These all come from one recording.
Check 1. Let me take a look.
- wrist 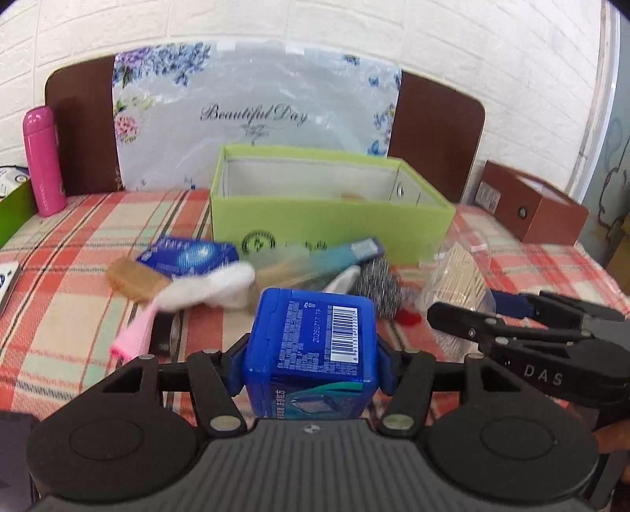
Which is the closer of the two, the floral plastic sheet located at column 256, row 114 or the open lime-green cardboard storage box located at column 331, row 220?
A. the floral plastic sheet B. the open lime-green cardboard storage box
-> B. the open lime-green cardboard storage box
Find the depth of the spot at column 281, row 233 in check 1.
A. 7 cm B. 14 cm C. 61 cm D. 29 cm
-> D. 29 cm
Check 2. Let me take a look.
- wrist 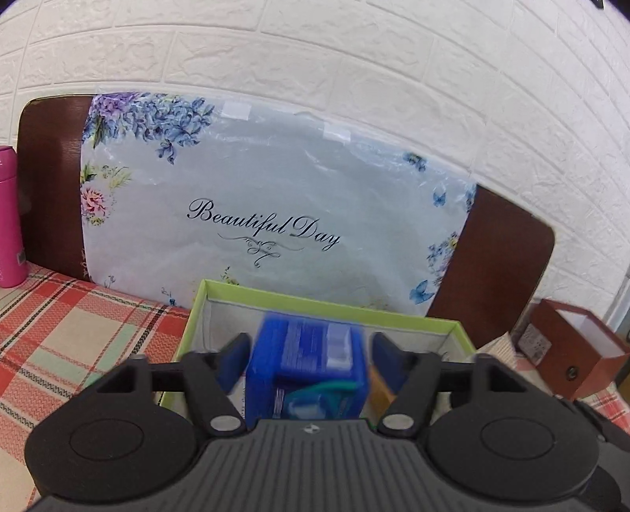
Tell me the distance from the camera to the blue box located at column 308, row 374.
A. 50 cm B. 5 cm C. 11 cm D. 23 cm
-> C. 11 cm
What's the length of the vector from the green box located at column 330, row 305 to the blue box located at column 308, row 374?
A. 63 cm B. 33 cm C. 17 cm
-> C. 17 cm
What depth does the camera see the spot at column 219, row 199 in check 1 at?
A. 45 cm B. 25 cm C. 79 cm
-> B. 25 cm
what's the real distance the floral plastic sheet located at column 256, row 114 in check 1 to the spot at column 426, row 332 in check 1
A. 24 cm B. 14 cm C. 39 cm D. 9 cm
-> C. 39 cm
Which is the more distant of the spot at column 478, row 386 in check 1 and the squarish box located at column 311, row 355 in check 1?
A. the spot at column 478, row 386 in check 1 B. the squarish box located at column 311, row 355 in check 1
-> B. the squarish box located at column 311, row 355 in check 1
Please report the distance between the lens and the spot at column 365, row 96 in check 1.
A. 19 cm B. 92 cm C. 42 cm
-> C. 42 cm
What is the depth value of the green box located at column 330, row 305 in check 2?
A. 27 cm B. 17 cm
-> A. 27 cm
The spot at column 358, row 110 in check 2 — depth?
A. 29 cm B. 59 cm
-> A. 29 cm
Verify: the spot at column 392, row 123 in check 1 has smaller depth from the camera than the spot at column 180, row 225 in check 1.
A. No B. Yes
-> A. No
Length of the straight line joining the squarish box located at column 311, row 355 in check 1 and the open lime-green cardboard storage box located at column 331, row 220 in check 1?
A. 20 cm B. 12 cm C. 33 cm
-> A. 20 cm
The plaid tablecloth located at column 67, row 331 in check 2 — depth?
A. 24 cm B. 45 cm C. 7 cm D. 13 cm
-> A. 24 cm
